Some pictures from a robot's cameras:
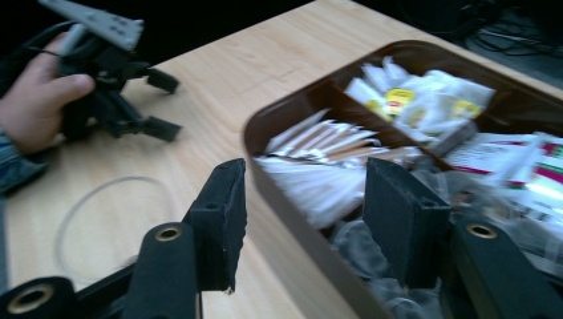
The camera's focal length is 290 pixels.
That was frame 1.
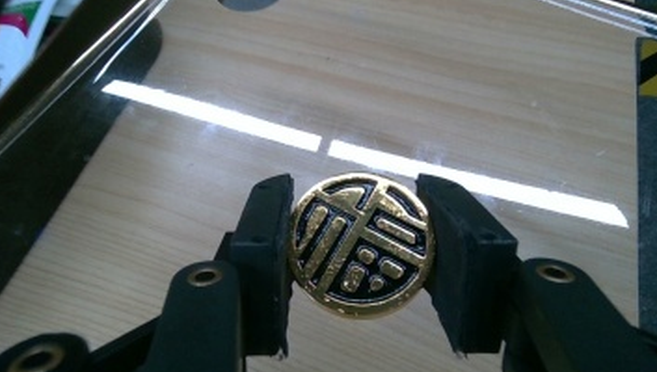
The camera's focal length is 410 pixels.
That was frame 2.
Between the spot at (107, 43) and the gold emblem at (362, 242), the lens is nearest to the gold emblem at (362, 242).
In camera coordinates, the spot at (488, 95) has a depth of 23.7 cm.
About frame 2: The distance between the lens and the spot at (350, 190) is 8.7 cm.
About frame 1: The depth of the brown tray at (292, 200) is 21.8 cm.
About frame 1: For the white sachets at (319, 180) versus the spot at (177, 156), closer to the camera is the white sachets at (319, 180).
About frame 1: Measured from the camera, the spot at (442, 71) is 32.4 cm away.
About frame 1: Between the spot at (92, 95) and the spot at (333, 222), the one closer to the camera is the spot at (333, 222).
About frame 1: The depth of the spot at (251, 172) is 26.5 cm.
